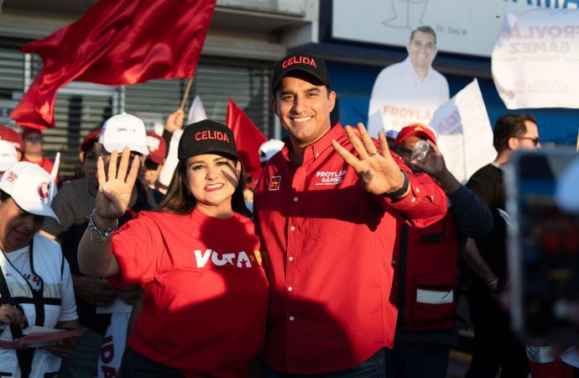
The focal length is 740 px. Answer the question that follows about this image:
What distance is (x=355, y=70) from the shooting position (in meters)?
12.1

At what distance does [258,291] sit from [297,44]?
835 cm

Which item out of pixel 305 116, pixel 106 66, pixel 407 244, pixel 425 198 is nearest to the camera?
pixel 425 198

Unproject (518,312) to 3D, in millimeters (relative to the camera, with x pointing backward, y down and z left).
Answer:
(-1358, 225, -419)

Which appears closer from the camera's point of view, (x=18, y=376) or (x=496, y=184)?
(x=18, y=376)

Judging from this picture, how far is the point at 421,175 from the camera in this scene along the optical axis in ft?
10.0

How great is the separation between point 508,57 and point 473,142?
1.04m

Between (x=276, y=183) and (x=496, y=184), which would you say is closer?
(x=276, y=183)

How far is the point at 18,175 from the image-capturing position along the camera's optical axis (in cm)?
402

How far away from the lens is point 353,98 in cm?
1165

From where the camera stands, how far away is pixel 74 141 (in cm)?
1077

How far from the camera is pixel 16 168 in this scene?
4.09 metres

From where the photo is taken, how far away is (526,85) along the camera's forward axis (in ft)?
20.3

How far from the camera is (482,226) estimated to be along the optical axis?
159 inches

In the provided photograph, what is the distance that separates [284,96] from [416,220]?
952 millimetres

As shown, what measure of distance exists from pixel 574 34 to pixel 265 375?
13.9 feet

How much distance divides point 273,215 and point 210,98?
332 inches

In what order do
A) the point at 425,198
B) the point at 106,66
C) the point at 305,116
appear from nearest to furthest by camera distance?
1. the point at 425,198
2. the point at 305,116
3. the point at 106,66

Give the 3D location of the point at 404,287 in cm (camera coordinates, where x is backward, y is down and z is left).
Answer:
(-457, 61, -71)

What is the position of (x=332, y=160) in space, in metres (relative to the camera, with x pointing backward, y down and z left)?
(-3.27, -0.13, -0.19)

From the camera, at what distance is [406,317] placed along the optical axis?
4.52 m

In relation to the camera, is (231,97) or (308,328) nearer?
(308,328)

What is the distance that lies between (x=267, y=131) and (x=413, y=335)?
25.5 ft
